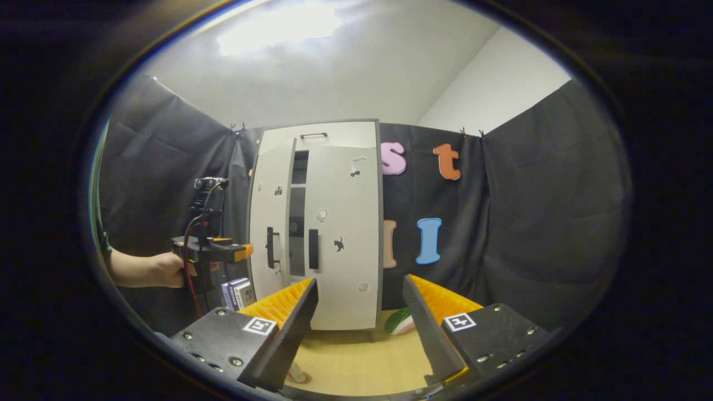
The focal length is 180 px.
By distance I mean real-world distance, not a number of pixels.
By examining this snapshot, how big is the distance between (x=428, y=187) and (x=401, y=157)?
26.3cm

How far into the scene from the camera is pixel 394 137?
1.050 m

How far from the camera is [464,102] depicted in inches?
51.94

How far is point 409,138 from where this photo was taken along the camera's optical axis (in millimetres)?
1054

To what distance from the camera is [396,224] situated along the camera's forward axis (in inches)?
38.73

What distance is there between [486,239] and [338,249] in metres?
1.017

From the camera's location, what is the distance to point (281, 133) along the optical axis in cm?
67.5

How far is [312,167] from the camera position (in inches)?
25.01

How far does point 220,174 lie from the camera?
882 mm

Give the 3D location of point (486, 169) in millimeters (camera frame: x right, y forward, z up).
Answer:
(932, 1032, 290)

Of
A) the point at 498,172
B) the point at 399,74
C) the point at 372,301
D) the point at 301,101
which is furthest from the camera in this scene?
the point at 301,101

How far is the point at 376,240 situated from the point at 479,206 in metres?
0.852

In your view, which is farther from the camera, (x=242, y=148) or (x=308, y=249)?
(x=242, y=148)

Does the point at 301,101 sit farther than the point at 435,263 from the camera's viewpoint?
Yes

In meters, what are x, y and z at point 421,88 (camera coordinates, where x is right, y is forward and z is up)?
(0.826, 1.748, 1.705)

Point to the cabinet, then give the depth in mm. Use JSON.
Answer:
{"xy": [317, 223], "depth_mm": 604}

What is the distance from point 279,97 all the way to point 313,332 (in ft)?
9.232

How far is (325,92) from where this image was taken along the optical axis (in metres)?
1.911
